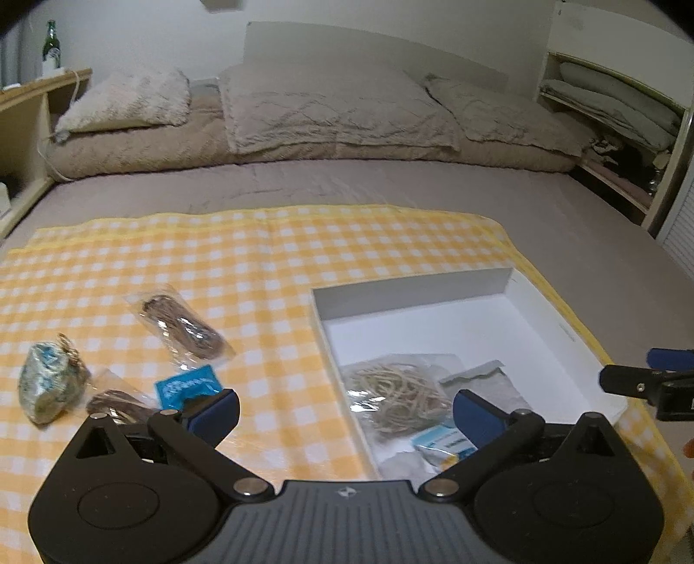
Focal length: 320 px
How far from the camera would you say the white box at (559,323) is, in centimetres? 37.0
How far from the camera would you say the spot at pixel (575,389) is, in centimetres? 34.4
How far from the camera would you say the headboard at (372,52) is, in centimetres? 90.3
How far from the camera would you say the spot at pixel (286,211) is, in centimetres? 54.7
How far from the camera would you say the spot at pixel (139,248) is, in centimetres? 42.6
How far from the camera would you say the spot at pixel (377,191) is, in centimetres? 66.7
